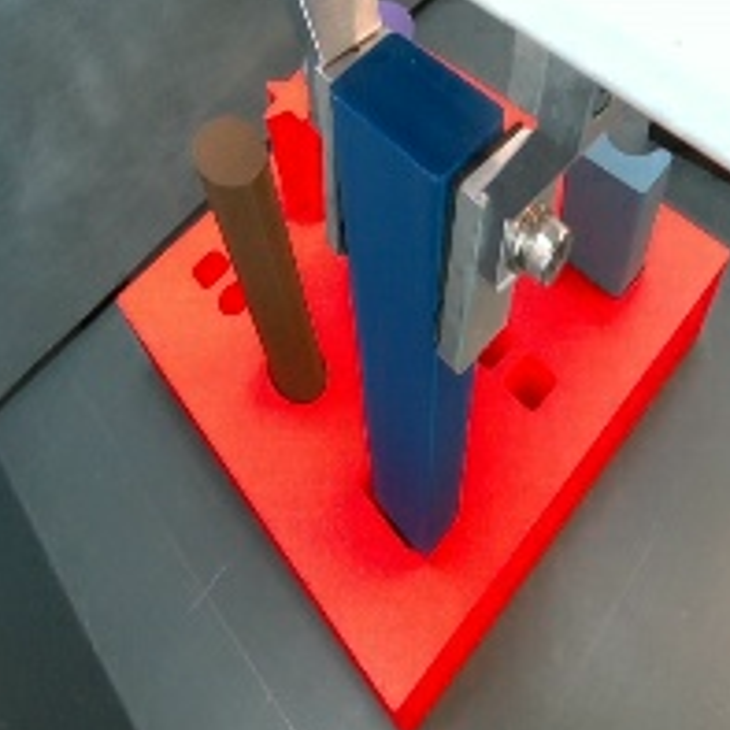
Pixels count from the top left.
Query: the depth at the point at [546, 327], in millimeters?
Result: 277 millimeters
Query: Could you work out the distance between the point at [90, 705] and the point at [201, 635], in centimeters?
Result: 5 centimeters
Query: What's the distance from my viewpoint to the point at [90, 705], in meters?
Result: 0.26 meters
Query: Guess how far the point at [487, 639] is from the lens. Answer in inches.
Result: 10 inches
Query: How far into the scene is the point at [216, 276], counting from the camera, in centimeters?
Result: 34 centimeters
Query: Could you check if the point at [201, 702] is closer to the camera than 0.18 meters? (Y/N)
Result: N
